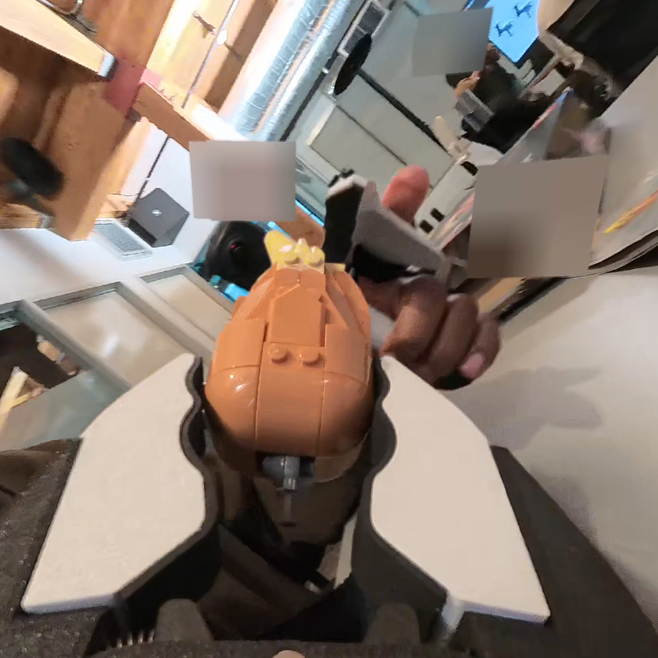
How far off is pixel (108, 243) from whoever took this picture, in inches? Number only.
149.7
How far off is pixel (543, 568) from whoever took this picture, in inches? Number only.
2.6
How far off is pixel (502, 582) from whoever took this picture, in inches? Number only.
2.5
